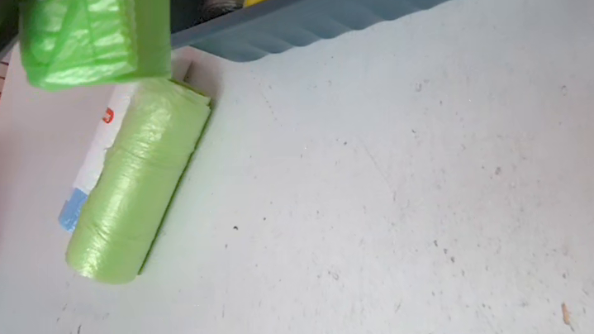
(1) In the robot's view, is the pale green roll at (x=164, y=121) wider than 7 centimetres? (yes/no)
Solution: No
(2) Without touching the camera, which way should the pale green roll be moved sideways so that it's centred horizontally in the frame?
Solution: Right
